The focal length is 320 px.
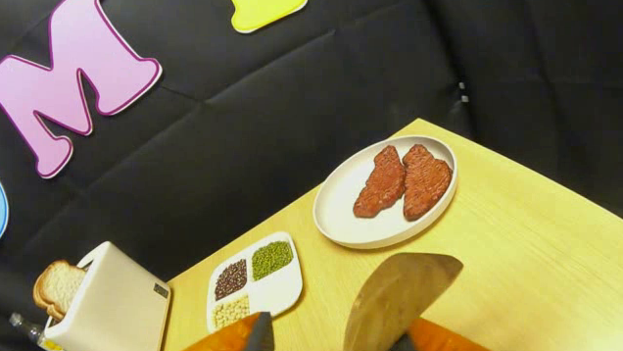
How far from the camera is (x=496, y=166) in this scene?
33.2 cm

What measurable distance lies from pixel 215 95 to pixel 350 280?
43.2cm

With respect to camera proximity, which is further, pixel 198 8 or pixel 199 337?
pixel 198 8

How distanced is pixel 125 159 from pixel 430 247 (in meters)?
0.54

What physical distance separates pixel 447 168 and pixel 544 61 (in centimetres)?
42.9

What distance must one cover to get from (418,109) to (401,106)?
53 millimetres

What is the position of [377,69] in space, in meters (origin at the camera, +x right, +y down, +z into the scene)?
(0.141, -0.260, 0.635)

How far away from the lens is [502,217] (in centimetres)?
27.4

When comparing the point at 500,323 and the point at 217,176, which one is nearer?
the point at 500,323

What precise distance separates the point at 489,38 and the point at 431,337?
0.70m

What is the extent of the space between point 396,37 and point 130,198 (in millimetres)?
682

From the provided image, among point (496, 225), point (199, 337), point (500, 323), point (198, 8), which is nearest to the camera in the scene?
point (500, 323)

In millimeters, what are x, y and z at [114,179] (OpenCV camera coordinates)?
(-387, 9, 531)

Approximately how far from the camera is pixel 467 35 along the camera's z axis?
1.921 feet

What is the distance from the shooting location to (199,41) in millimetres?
507

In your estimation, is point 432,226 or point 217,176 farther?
point 217,176

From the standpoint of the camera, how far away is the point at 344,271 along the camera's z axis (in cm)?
34.7

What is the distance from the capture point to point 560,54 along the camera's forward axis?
432 millimetres

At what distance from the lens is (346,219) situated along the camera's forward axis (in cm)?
41.5

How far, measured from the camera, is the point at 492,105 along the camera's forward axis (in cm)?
66.4

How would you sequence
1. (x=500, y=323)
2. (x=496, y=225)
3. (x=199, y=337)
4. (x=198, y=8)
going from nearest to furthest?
(x=500, y=323), (x=496, y=225), (x=199, y=337), (x=198, y=8)

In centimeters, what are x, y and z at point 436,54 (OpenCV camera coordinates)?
(30.0, -33.4, 67.0)

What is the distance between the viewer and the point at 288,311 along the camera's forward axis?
336 mm
